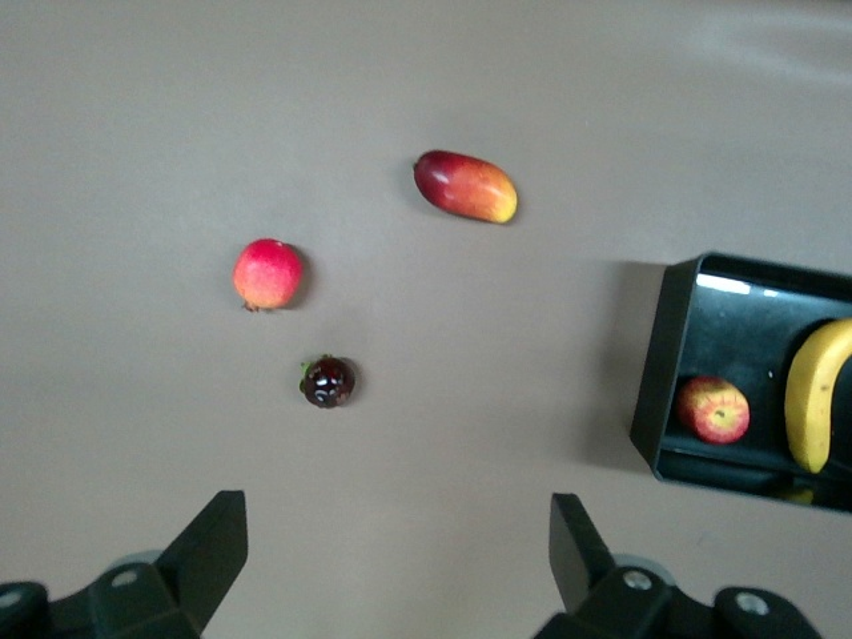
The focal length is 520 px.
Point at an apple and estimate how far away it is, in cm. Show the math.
Location: (712, 409)
Edge pixels: (693, 433), (734, 386)
Span in pixels = √((734 − 693)² + (433 − 386)²) = 62 px
Actual span ≈ 6.9 cm
Depth = focal length × actual span / span in pixels = 520 × 6.9 / 62 = 57.9 cm
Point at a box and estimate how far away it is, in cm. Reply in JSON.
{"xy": [659, 361], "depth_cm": 57.5}
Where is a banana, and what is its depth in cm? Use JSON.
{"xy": [819, 392], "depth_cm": 57.1}
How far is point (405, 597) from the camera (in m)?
0.67
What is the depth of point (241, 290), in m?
0.57
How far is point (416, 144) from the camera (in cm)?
60.9
